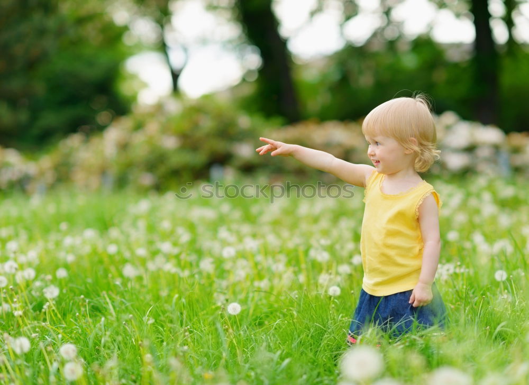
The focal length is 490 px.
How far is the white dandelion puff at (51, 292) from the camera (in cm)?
268.3
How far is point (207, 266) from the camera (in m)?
3.244
